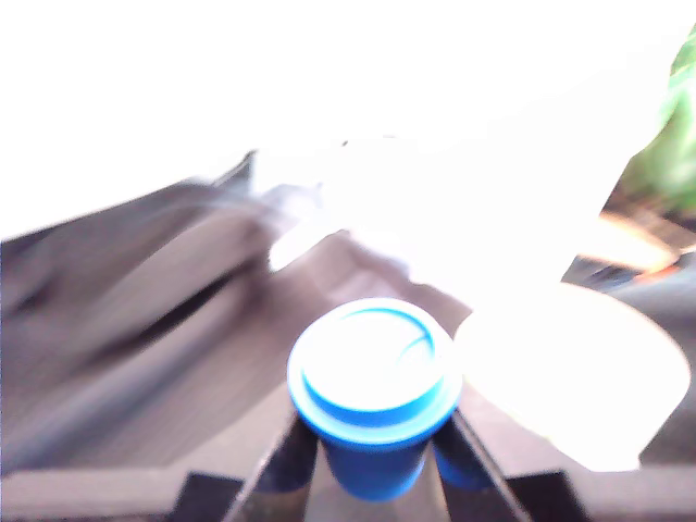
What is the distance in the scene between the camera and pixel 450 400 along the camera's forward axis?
0.302ft

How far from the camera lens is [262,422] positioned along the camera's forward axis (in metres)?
0.096

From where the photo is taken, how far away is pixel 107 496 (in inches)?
2.15

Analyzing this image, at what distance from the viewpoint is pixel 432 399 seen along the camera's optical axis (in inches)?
3.61

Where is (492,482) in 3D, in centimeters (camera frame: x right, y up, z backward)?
(2.2, -3.6, -7.9)

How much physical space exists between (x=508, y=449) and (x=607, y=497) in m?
0.032

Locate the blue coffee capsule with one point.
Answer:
[375,398]

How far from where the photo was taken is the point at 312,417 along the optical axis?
0.090 m

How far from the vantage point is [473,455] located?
0.283 feet

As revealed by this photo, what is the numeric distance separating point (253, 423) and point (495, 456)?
1.77 inches

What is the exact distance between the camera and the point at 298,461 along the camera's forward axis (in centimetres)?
10.2

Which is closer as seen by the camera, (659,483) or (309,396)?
(659,483)

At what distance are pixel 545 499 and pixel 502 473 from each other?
1.5 centimetres

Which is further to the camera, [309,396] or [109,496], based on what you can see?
[309,396]

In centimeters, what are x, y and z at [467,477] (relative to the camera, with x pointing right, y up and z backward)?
(2.1, -4.0, -9.1)

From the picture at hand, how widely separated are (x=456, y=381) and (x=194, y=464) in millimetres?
49

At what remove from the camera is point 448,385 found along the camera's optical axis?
0.094m
